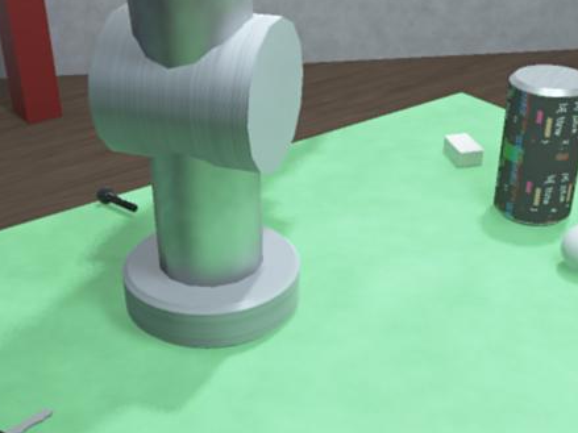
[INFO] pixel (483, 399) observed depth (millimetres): 524
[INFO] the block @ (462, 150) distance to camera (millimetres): 813
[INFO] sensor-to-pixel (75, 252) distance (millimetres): 685
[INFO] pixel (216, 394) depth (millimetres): 530
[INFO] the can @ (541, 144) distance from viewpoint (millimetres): 677
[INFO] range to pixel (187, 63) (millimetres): 496
